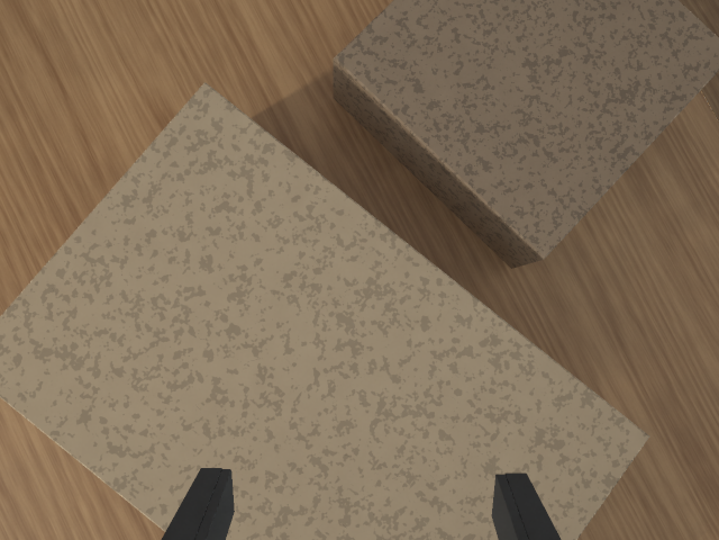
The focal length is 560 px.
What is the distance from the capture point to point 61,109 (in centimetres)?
29.7

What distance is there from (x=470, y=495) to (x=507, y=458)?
22mm

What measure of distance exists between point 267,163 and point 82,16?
0.159 meters

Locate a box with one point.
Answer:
[291,357]

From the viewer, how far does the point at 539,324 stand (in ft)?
0.982

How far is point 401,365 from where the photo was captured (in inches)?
9.14

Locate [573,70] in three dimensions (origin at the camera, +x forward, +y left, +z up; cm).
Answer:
(26.3, -10.1, 9.4)

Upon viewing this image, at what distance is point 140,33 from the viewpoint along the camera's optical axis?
0.994 ft

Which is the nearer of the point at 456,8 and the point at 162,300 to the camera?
the point at 162,300

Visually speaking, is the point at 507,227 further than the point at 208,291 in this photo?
Yes

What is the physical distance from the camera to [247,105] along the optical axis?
11.90 inches

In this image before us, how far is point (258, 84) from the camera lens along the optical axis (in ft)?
0.996

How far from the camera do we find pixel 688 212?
30.9cm

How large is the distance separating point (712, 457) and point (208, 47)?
1.149ft

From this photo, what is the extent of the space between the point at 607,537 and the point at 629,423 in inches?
3.74

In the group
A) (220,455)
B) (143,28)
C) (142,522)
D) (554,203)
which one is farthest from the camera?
(143,28)

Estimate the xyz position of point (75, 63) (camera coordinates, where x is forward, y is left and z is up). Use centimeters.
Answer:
(30.0, 15.3, 11.1)

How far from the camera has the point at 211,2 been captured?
30.7 cm
